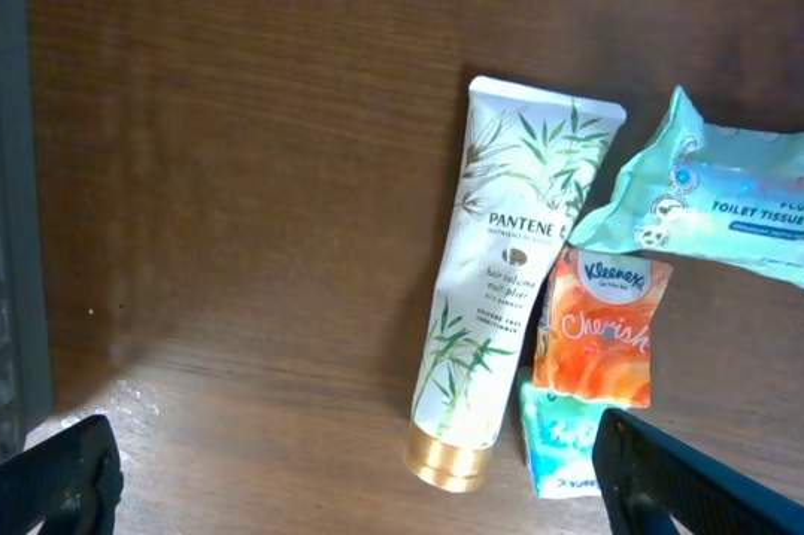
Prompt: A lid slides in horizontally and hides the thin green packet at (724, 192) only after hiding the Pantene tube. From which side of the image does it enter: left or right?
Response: left

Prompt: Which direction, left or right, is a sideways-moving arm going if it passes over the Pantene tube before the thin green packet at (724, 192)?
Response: right

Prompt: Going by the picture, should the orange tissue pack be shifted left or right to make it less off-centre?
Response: left

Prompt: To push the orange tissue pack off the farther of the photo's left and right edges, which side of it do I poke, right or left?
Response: right

